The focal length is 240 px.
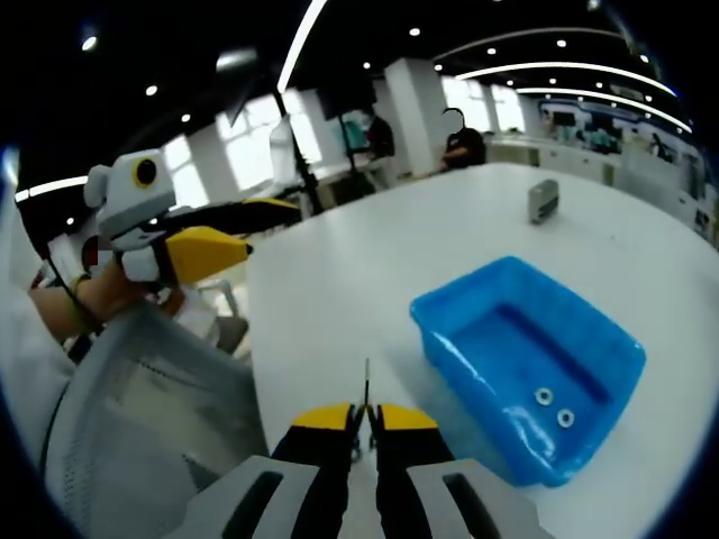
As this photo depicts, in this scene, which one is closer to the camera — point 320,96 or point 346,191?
point 320,96

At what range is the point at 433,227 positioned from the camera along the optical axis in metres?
0.428

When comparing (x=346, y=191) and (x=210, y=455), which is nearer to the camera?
(x=210, y=455)

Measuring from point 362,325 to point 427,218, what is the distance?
0.310 m

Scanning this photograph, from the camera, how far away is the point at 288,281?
1.288 feet

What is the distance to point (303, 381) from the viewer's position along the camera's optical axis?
212mm

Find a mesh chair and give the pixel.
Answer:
(146,405)

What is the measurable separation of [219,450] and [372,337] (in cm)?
19.2

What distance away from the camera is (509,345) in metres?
0.178

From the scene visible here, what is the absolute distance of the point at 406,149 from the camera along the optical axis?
12.957 ft

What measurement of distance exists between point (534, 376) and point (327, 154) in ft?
13.916

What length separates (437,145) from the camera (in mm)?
3266

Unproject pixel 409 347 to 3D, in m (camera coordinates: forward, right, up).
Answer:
(0.216, 0.044, -0.058)

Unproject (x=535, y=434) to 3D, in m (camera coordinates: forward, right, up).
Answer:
(0.109, 0.120, -0.103)

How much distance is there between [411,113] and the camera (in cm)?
301.1

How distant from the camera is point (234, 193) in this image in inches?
128.62

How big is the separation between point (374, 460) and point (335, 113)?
1.985 metres

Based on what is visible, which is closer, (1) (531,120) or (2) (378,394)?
(2) (378,394)
